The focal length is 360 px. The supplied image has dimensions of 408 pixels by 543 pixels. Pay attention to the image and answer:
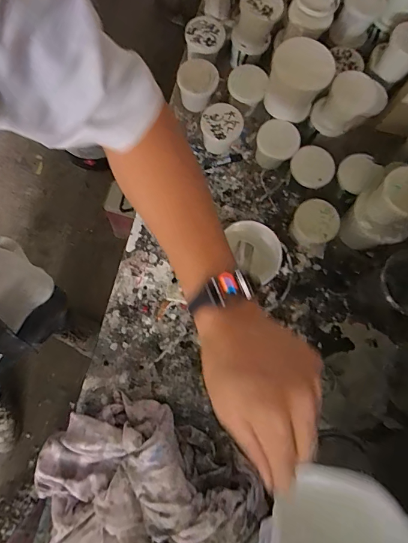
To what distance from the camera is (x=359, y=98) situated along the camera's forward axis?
0.556m

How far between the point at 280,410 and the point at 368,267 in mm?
479

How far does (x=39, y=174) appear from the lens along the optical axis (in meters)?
1.330

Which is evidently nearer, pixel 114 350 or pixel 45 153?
pixel 114 350

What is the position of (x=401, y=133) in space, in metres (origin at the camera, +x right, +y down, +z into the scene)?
(0.383, -0.272, 0.706)

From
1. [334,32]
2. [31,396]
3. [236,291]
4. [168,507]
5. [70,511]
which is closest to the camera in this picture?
[236,291]

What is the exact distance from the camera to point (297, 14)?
0.565 m

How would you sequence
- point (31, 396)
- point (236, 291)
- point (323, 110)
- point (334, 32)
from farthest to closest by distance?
point (31, 396), point (334, 32), point (323, 110), point (236, 291)

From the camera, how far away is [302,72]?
52.3cm

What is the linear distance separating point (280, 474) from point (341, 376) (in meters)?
0.371

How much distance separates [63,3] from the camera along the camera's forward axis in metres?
0.220

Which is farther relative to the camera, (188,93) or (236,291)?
(188,93)

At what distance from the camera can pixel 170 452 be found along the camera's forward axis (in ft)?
1.673

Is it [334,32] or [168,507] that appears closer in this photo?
[168,507]

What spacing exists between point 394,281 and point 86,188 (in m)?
1.096

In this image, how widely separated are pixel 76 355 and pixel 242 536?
90.6cm

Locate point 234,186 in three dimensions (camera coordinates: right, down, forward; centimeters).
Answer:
(5.6, -16.1, 66.4)

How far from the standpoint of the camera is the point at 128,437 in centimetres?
51.9

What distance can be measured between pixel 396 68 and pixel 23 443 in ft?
4.597

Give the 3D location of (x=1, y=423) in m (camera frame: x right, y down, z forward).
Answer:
(-0.620, 0.456, 1.129)

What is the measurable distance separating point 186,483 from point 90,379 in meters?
0.211

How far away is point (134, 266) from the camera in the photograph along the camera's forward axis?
0.630 meters

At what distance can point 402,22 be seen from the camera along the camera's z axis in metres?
0.629
